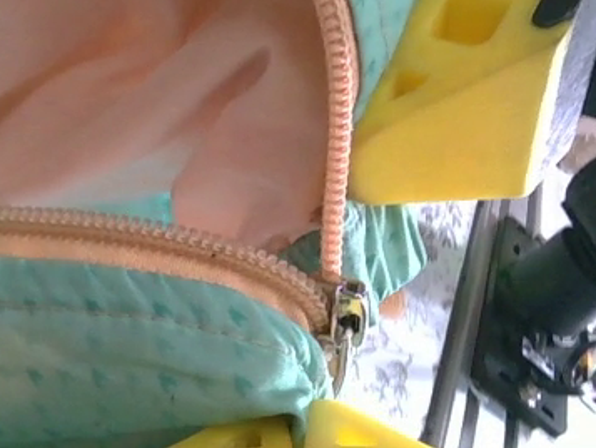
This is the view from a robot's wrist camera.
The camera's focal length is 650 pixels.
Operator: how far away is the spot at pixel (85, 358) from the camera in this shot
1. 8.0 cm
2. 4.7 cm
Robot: 1.
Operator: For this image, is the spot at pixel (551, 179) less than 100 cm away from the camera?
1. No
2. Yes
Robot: 2.
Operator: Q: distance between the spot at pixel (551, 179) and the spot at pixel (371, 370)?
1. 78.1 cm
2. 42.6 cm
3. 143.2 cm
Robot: 2.
